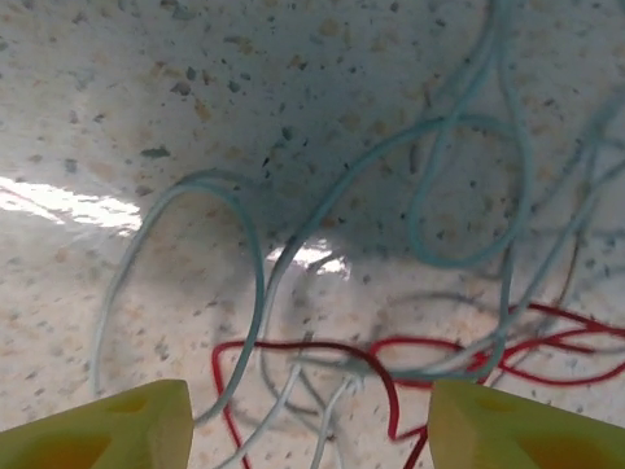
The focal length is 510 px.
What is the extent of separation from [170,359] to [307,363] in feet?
0.11

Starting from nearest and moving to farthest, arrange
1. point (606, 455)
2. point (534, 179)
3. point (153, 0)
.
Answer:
point (606, 455) → point (153, 0) → point (534, 179)

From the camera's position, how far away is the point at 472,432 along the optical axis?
7.3 centimetres

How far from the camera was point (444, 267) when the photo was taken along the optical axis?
12.1cm

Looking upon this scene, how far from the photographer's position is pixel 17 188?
0.340 ft

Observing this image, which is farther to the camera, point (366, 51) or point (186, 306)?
point (186, 306)

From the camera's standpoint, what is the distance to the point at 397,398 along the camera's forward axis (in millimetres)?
137

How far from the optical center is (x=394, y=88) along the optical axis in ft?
0.33

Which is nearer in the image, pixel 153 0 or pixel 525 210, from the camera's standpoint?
pixel 153 0

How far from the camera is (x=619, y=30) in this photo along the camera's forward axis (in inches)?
3.95

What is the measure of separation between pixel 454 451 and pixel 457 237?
1.98 inches

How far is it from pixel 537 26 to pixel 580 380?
9.5cm

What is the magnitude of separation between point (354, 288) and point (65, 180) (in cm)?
6.8

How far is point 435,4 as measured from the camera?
0.313 ft

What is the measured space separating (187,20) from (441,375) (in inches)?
4.11

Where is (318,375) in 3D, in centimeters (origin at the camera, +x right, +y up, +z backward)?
(0.1, -3.6, -13.1)

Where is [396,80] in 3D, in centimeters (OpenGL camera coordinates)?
(1.7, 3.1, -10.1)

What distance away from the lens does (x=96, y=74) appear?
0.10 m

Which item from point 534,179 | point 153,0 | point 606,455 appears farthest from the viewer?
point 534,179

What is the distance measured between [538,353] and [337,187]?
0.07 meters

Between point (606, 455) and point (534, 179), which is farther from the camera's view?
point (534, 179)

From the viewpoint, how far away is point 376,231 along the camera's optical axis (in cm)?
11.5

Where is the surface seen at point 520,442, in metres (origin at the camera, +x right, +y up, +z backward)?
(0.029, -0.029, -0.072)
